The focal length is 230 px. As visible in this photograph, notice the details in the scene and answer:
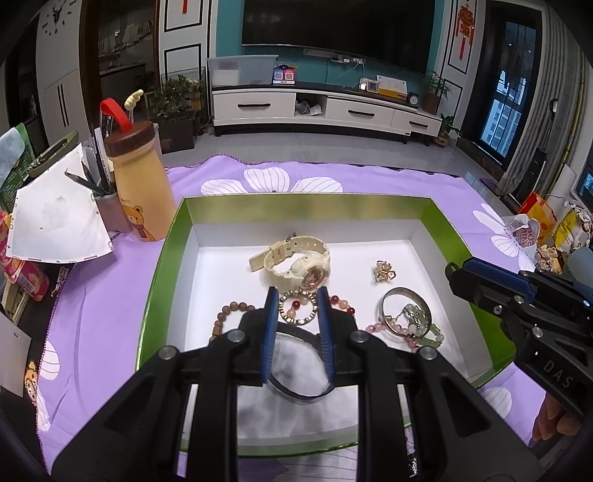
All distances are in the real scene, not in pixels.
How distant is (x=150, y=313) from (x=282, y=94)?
166.3 centimetres

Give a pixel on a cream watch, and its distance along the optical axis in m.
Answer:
(297, 261), 0.196 m

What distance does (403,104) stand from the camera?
1.58m

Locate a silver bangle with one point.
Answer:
(406,310)

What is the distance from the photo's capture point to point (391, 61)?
1443 millimetres

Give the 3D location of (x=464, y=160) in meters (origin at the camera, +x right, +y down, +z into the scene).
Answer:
(1.848, -0.816, 1.903)

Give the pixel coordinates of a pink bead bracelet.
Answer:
(404, 331)

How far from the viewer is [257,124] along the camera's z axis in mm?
1568

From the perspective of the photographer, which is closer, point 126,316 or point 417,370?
point 417,370

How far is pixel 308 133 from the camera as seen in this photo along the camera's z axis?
1700mm

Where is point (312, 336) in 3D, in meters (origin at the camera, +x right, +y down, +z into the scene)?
(0.013, 0.082, 0.171)

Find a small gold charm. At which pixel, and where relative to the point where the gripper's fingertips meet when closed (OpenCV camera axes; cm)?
(384, 273), offset (9.3, 0.6, 9.7)

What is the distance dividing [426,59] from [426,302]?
237.2cm

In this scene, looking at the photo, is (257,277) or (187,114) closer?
(257,277)

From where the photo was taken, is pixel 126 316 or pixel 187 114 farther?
pixel 187 114

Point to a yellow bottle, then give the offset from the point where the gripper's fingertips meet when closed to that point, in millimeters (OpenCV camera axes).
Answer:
(139,185), offset (-171, -88, 71)

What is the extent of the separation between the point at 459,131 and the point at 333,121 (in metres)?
1.70

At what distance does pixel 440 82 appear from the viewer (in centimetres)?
156.7

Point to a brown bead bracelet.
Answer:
(230, 315)

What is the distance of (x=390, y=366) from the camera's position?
0.201 feet

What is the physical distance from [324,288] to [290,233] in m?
0.13

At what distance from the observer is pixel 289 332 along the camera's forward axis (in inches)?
7.00

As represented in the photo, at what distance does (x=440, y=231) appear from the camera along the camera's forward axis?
22.1 centimetres
